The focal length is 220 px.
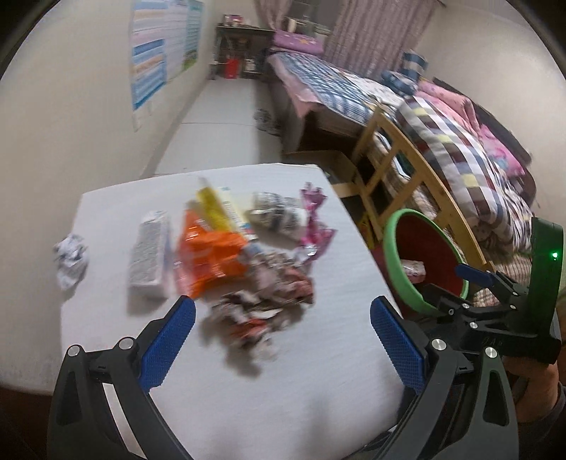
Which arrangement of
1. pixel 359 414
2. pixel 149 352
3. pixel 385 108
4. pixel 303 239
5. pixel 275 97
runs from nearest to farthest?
pixel 149 352, pixel 359 414, pixel 303 239, pixel 385 108, pixel 275 97

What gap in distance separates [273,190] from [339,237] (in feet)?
0.496

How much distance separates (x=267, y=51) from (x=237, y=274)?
273.2 centimetres

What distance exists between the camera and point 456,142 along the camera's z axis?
0.552m

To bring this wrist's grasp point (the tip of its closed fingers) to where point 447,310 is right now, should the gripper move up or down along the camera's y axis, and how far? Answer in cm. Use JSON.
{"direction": "down", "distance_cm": 2.5}

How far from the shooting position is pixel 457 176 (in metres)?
0.523

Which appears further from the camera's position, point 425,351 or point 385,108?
point 385,108

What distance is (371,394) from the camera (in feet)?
0.763

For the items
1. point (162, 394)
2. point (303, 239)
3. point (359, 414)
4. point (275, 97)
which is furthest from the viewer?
point (275, 97)

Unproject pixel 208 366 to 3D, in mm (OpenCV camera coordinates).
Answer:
(-92, 154, 219)

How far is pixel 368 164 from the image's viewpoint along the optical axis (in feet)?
2.940

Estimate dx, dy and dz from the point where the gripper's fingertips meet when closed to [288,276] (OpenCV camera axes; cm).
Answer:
(0.5, 1.0, 12.4)

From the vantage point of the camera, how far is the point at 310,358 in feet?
0.828

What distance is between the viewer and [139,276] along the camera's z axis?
211 mm

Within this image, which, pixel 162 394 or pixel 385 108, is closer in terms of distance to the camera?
pixel 162 394

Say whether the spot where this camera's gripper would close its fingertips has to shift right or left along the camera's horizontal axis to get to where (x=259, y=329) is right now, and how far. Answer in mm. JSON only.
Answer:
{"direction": "left", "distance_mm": 26}

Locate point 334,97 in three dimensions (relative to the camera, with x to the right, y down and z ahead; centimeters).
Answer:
(21.0, -58.6, 75.2)

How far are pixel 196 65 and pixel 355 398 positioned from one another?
218.4 centimetres

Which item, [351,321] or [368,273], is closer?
[351,321]

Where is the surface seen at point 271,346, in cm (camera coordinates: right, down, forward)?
(-1.4, 11.8, 21.7)

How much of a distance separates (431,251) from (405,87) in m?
2.135

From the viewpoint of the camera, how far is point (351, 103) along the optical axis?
0.780 metres

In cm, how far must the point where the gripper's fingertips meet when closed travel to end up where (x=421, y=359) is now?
8.8

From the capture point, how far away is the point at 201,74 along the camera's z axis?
5.016ft

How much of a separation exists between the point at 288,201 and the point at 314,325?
0.193 meters

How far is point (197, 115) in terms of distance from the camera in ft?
4.505

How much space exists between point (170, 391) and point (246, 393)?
94 millimetres
